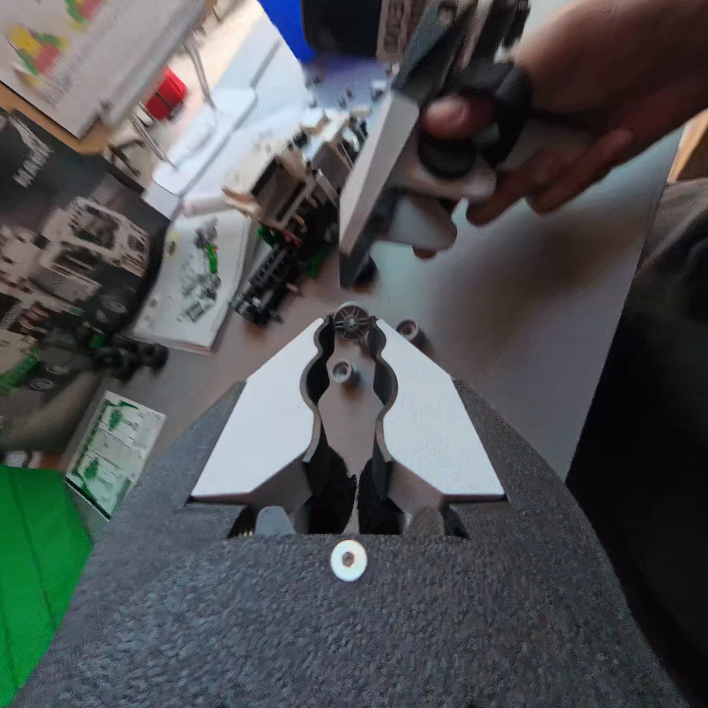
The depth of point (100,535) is 30.7 centimetres.
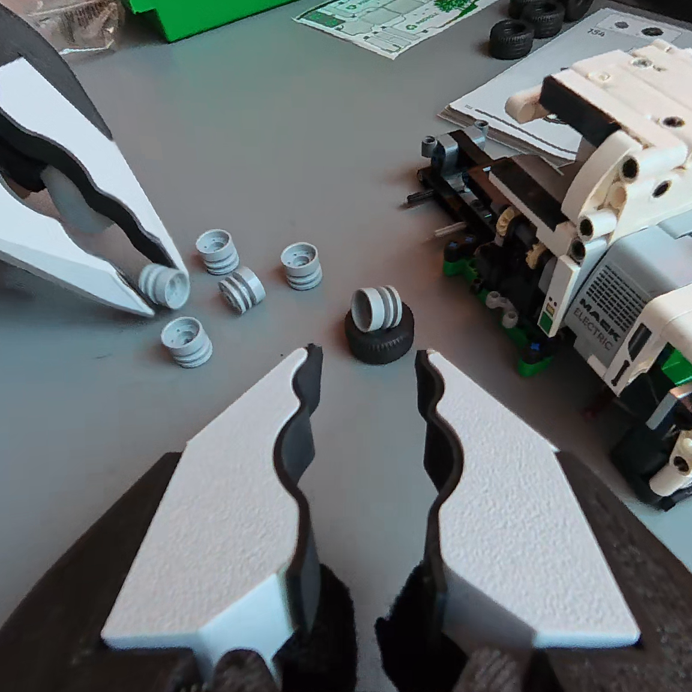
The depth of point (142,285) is 22.7 centimetres.
